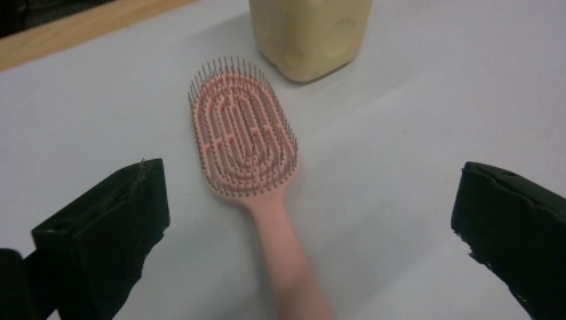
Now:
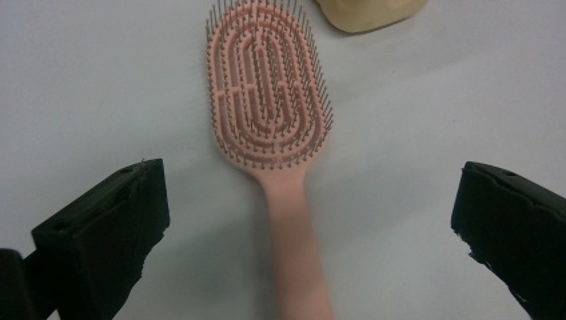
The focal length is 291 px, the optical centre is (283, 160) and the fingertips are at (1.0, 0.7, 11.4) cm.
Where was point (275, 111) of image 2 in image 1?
[252, 150]
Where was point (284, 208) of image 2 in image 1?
[270, 223]
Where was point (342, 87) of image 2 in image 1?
[305, 124]
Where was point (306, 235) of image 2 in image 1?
[291, 242]
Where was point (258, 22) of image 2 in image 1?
[228, 87]
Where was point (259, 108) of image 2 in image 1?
[239, 151]
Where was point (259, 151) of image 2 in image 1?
[243, 183]
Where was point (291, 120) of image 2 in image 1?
[266, 155]
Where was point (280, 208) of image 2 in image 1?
[267, 223]
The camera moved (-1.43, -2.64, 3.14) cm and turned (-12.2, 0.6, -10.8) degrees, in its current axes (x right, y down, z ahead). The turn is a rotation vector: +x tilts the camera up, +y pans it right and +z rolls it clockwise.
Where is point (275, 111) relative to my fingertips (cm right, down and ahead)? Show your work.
In image 1: (252, 150)
Lens distortion: small
Corrected for the turn = (252, 150) rotated by (12.2, -0.6, 10.8) degrees = (256, 81)
Disparity in y = 81 - 111 = -30 px
Pixels from centre = 81 - 160 = -79 px
Depth = (focal length * move down - pixels from centre * move ahead) / disparity = (291 * (-2.64) - (-79) * 3.14) / (-30) = (-768.24 - (-248.06)) / (-30) = -520.18 / (-30) = 17.3 cm
Right of the camera = (x - centre x) * depth / focal length = (275 - 283) * 17.3 / 291 = -0.5 cm
Down from the camera = (y - centre y) * depth / focal length = (111 - 160) * 17.3 / 291 = -2.9 cm
From the fingertips = (right, down, depth) - fingertips = (-0.5, -2.9, 17.3) - (1.0, 0.7, 11.4) = (-1.5, -3.6, 5.9) cm
Would closing now pinch that exact spot? no
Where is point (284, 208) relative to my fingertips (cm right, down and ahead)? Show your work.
In image 1: (270, 223)
Lens distortion: small
Corrected for the turn = (270, 223) rotated by (12.2, -0.6, 10.8) degrees = (262, 157)
Disparity in y = 157 - 208 = -51 px
Pixels from centre = 157 - 160 = -3 px
Depth = (focal length * move down - pixels from centre * move ahead) / disparity = (291 * (-2.64) - (-3) * 3.14) / (-51) = (-768.24 - (-9.42)) / (-51) = -758.82 / (-51) = 14.9 cm
Right of the camera = (x - centre x) * depth / focal length = (284 - 283) * 14.9 / 291 = 0.1 cm
Down from the camera = (y - centre y) * depth / focal length = (208 - 160) * 14.9 / 291 = 2.5 cm
From the fingertips = (right, down, depth) - fingertips = (0.1, 2.5, 14.9) - (1.0, 0.7, 11.4) = (-0.9, 1.8, 3.5) cm
Would closing now pinch that exact spot? no
